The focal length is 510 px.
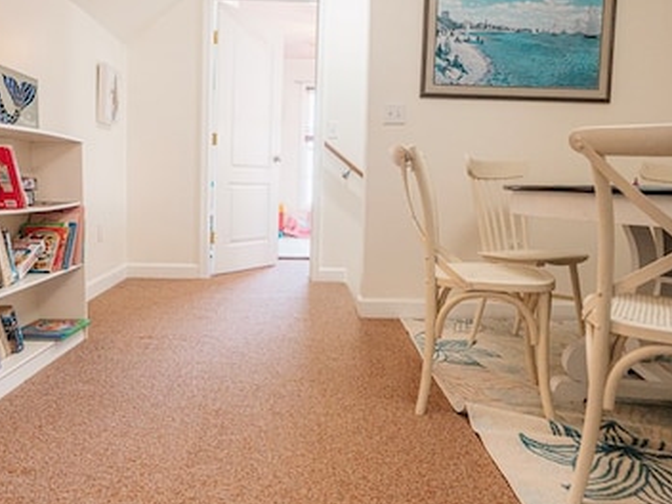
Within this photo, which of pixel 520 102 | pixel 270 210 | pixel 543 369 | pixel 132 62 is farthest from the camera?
pixel 270 210

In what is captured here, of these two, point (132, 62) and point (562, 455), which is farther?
point (132, 62)

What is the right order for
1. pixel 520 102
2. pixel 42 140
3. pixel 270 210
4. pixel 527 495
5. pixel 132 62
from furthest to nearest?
pixel 270 210
pixel 132 62
pixel 520 102
pixel 42 140
pixel 527 495

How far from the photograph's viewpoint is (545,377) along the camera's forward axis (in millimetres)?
1656

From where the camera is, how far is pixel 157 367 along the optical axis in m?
2.00

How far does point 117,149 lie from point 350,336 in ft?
7.13

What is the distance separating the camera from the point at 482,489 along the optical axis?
1.28 meters

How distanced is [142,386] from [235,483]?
717mm

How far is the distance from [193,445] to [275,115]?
3.56 meters

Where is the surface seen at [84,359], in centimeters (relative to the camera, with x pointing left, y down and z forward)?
(102, 43, 205)

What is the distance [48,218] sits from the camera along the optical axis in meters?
2.18

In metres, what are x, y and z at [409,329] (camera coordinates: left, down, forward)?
(-0.37, 0.39, 2.69)

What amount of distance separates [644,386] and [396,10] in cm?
212

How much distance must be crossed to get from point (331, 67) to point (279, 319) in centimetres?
196

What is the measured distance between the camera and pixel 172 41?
3616mm

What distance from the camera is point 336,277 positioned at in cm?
394

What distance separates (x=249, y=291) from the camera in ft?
11.5

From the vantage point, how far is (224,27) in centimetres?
377

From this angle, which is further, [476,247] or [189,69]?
[189,69]

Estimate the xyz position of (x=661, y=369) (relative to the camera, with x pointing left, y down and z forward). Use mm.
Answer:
(-1137, 406, 1893)

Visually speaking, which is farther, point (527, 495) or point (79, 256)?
point (79, 256)

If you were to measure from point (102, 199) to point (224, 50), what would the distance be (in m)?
1.49

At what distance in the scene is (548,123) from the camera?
2896mm
